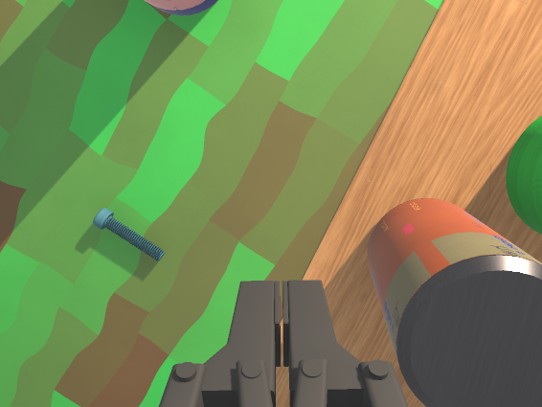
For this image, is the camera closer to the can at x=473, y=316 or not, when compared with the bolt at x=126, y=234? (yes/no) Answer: Yes.
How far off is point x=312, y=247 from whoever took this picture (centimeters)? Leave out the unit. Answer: 29.4
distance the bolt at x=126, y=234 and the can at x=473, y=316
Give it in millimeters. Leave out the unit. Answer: 203
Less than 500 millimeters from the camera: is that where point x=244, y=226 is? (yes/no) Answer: Yes.
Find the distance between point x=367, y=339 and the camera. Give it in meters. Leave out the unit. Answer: 0.300
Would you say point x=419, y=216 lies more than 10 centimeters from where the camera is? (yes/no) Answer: Yes.
